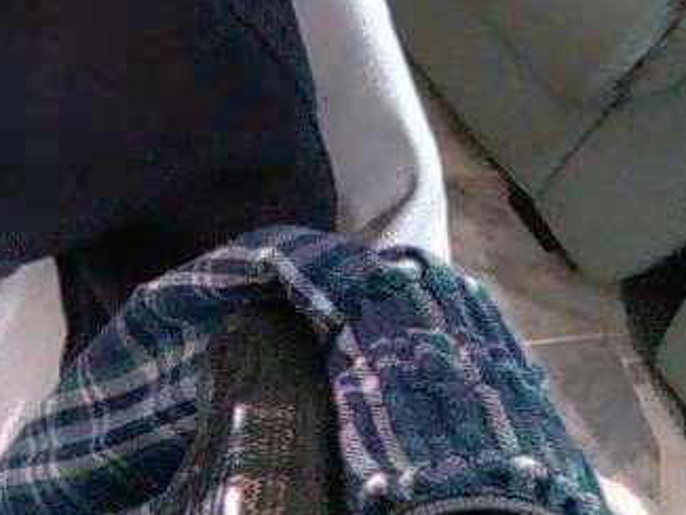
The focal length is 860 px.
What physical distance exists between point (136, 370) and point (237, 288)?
24 millimetres

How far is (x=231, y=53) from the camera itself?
0.679 ft

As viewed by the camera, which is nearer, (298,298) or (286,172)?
(298,298)

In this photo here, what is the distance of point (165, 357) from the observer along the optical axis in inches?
4.01

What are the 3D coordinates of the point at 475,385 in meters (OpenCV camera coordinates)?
(0.010, 0.010, 0.068)

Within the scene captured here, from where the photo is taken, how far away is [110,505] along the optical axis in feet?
0.361

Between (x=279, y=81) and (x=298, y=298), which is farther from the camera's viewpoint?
(x=279, y=81)

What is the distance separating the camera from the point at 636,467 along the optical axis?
110.1 centimetres

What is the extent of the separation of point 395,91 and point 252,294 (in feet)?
0.542

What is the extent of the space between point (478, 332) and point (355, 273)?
0.041ft

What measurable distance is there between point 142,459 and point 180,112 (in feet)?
0.405

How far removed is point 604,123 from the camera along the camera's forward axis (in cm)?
112.4

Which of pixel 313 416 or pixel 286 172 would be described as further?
pixel 286 172

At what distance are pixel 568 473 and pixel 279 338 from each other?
0.094ft

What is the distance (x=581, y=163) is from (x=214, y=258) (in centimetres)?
112.7

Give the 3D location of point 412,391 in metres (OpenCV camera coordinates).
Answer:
(0.005, 0.011, 0.067)

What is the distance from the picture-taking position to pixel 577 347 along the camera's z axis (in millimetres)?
1196

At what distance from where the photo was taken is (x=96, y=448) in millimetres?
109

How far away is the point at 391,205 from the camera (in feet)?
0.840

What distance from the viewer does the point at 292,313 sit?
0.273ft

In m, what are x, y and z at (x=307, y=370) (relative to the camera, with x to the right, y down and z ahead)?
(-0.003, 0.010, 0.075)
